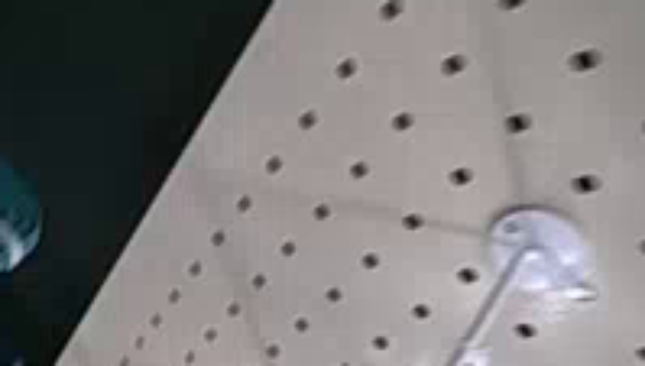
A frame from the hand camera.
Give an estimate of the distance between the spot at pixel (526, 202) and the spot at pixel (241, 338). Report lengths in m. Number only. -> 0.171
What's the depth of the spot at pixel (118, 105) in this frame (m)? Number only. -> 0.366
Which is farther away in this picture, the spot at pixel (526, 202) or the spot at pixel (92, 231)? -> spot at pixel (92, 231)
